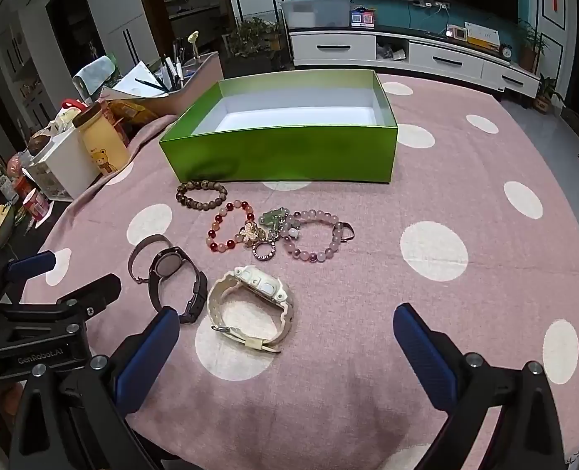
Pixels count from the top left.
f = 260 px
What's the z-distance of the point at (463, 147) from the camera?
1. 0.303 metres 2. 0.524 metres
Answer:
1.
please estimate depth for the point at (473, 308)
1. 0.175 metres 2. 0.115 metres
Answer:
1.
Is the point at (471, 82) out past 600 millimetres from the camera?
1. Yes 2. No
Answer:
1.
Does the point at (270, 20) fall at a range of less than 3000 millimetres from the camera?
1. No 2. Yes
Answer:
2.
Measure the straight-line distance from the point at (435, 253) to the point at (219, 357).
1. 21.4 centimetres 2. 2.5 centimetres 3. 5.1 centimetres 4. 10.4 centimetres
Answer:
1.
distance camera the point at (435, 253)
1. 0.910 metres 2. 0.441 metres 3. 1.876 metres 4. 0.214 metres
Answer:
4.
